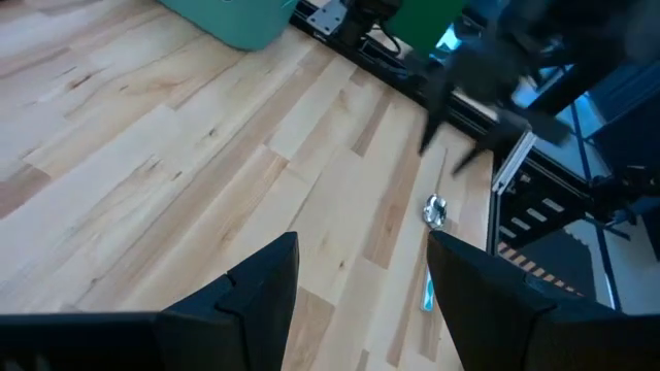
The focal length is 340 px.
<question>By what amount is the surface at (584,264) deeper than the surface at (273,149)? No need to be exact.</question>
<answer>around 1554mm</answer>
<question>How far is the surface at (545,121) from me, looking through this camera? No need to be exact.</question>
<answer>around 304mm</answer>
<question>How far off is the surface at (424,248) from the surface at (428,139)? No need to be exact.</question>
<answer>around 159mm</answer>
<question>How far does the surface at (428,139) lie from the point of view of this shot? No need to be exact.</question>
<answer>around 383mm</answer>
<question>From where the camera sits, does the surface at (375,197) lie nearer than the surface at (632,41)?</question>
<answer>no</answer>
<question>What's the distance to the surface at (424,248) from the camera position? No need to be exact.</question>
<answer>around 459mm</answer>
